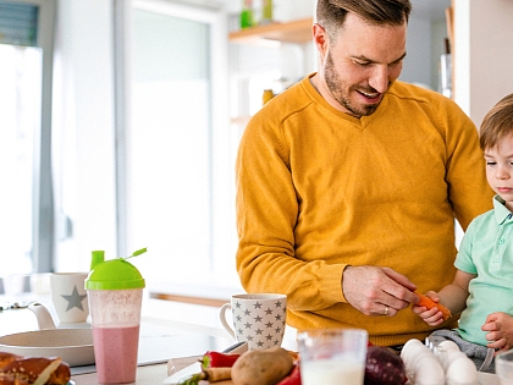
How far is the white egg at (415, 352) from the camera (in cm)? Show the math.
Endpoints: (401, 359), (425, 345)
Actual span ≈ 3.9 cm
Span in the image = sqrt((425 - 401)^2 + (359 - 345)^2) = 28 px
Focal length ≈ 860 px
Distance = focal length * actual span / span in the image = 860 * 3.9 / 28 = 119.8 cm
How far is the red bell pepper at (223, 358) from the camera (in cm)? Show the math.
Endpoints: (202, 358), (235, 361)
Actual span ≈ 5.0 cm
Span in the image = sqrt((235 - 202)^2 + (361 - 358)^2) = 33 px
Distance = focal length * actual span / span in the image = 860 * 5.0 / 33 = 130.3 cm
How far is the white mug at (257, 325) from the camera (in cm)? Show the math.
Endpoints: (219, 319), (286, 319)
Actual span ≈ 11.2 cm
Span in the image = 286 - 219 = 67 px
Distance = focal length * actual span / span in the image = 860 * 11.2 / 67 = 143.8 cm
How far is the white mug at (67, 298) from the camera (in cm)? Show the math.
Endpoints: (69, 272), (69, 324)
Actual span ≈ 12.1 cm
Span in the image = 324 - 272 = 52 px
Distance = focal length * actual span / span in the image = 860 * 12.1 / 52 = 200.1 cm
